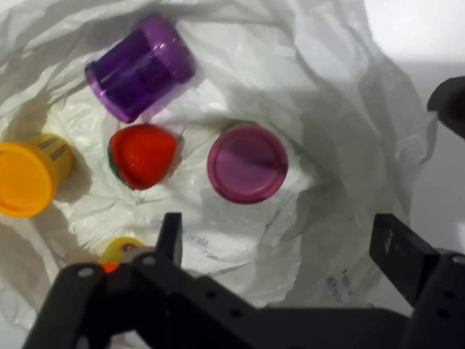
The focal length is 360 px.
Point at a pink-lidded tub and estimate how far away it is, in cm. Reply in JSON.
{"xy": [248, 164], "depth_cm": 22.6}
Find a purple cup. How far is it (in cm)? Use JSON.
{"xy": [141, 70], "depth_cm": 21.7}
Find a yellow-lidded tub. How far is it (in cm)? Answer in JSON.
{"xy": [14, 179], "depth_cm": 23.3}
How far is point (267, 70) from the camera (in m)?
0.24
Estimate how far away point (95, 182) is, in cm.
28.2
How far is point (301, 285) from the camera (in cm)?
28.0
